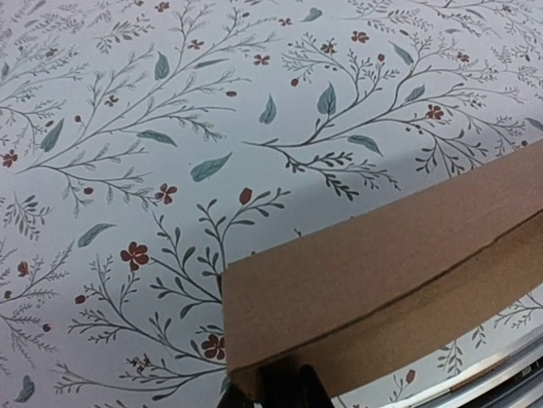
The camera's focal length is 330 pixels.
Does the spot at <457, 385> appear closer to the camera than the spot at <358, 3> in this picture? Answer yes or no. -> yes
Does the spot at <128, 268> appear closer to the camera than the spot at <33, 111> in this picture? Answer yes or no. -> yes
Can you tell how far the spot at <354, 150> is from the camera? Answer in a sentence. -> In camera coordinates, the spot at <354, 150> has a depth of 0.225 meters.
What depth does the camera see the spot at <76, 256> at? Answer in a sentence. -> Measured from the camera, the spot at <76, 256> is 0.202 meters away.
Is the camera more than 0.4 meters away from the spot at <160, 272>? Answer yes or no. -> no
